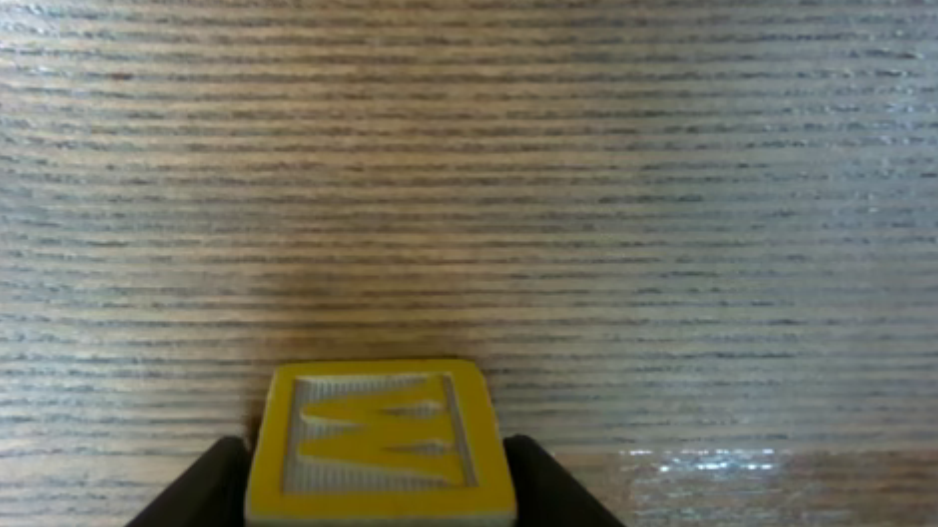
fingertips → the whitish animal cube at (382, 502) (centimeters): 2
